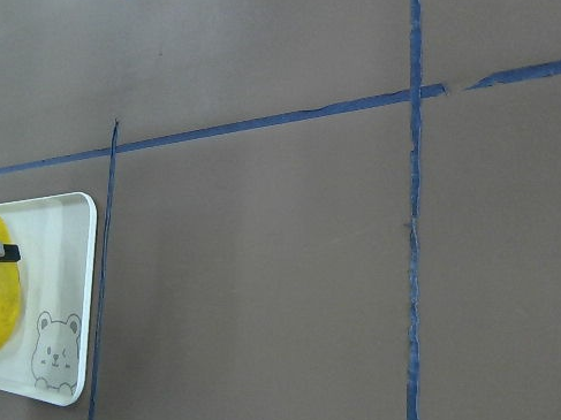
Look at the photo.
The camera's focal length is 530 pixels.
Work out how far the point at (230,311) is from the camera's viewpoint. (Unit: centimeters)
52.7 cm
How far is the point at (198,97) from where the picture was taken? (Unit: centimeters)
59.7 cm
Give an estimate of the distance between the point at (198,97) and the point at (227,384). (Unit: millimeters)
310 mm
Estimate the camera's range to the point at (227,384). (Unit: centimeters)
51.7 cm
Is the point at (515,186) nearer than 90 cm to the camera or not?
yes
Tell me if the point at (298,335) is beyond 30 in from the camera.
no
